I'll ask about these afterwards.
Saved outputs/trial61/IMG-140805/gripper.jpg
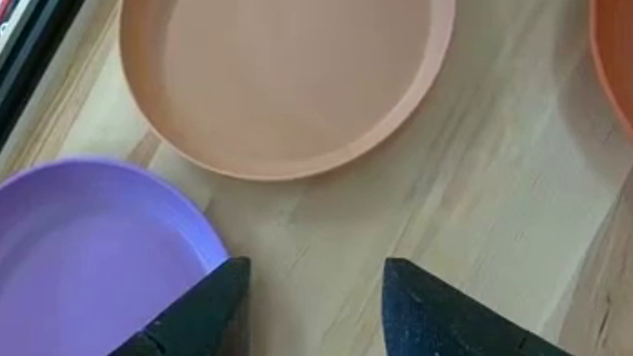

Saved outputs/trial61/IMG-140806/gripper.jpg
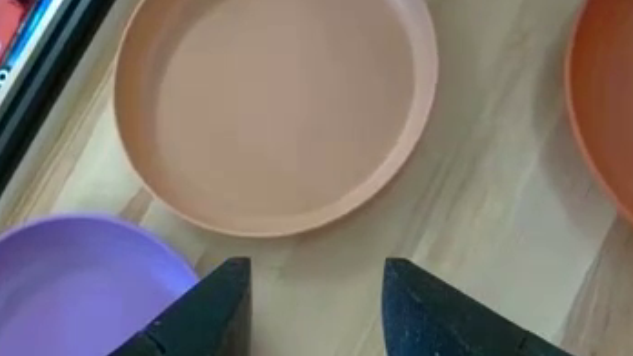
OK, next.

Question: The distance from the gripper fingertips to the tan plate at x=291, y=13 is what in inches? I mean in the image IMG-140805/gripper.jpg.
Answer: 10.0

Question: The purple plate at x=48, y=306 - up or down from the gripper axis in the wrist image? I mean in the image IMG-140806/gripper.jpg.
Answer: down

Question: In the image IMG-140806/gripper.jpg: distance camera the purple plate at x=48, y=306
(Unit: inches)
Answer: 13.6

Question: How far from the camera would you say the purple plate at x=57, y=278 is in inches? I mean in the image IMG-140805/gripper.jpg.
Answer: 13.5

